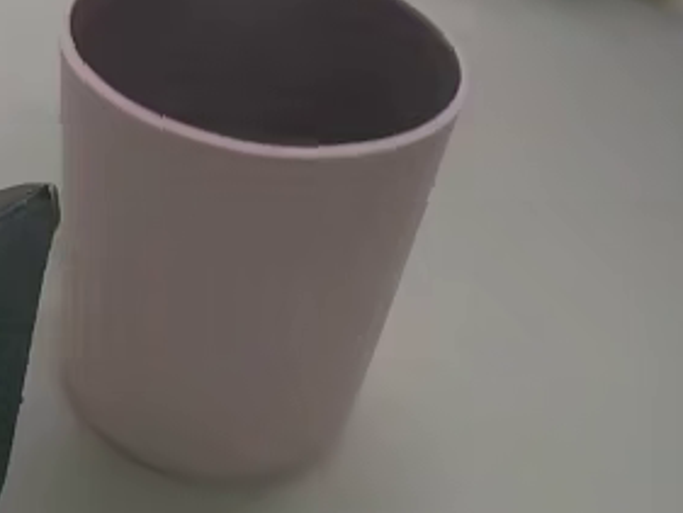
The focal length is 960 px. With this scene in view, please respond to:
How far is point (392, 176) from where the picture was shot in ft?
0.535

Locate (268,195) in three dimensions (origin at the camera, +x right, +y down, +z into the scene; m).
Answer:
(-0.012, -0.010, 0.154)

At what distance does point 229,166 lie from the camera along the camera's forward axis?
0.150m

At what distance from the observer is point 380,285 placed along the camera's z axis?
0.615 ft

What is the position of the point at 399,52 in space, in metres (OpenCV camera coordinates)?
(0.012, -0.043, 0.197)

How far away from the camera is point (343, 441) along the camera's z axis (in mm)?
216

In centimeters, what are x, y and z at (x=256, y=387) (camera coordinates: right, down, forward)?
(-1.6, 2.5, 18.7)

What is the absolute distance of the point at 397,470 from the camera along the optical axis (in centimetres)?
21.3

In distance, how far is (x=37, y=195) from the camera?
96mm

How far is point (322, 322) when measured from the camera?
0.181 metres

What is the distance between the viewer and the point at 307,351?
0.607 ft

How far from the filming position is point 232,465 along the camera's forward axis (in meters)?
0.202
